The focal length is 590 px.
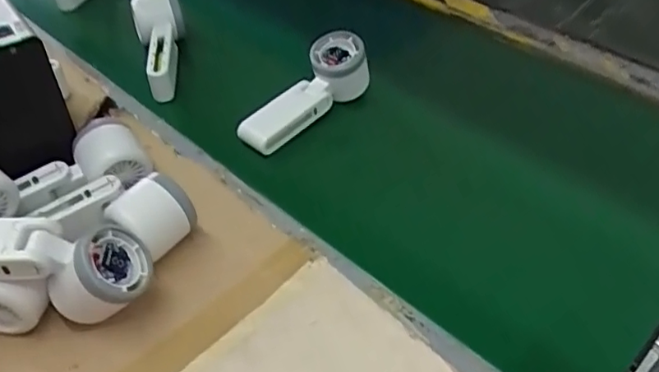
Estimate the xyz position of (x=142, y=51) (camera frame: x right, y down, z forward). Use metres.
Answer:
(-0.242, -0.174, 0.764)

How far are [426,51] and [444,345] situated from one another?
72.9 cm

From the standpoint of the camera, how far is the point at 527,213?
0.835 metres

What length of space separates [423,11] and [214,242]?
2.173 feet

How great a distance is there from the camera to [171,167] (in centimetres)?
55.3

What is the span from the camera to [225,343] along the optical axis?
1.422 feet

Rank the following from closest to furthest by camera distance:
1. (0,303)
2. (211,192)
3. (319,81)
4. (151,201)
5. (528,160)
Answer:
(0,303) → (151,201) → (211,192) → (319,81) → (528,160)

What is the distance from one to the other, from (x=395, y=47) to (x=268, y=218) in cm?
67.7

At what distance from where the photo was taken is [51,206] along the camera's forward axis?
0.497 metres

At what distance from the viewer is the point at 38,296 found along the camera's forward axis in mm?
425

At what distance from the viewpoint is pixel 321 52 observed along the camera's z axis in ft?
2.199

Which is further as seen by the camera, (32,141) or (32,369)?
(32,141)

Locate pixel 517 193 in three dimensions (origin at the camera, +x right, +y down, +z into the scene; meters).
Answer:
(0.270, 0.011, 0.848)

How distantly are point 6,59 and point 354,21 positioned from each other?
2.074 ft

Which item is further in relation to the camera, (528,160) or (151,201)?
(528,160)

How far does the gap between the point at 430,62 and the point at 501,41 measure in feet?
0.890

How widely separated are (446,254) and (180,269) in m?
0.491

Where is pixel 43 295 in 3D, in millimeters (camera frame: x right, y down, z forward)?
(-208, 80, 428)

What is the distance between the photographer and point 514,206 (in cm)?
84.2

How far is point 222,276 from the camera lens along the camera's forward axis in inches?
19.01

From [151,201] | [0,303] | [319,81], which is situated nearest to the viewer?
[0,303]

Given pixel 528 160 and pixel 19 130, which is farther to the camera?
pixel 528 160

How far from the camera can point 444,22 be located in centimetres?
92.7
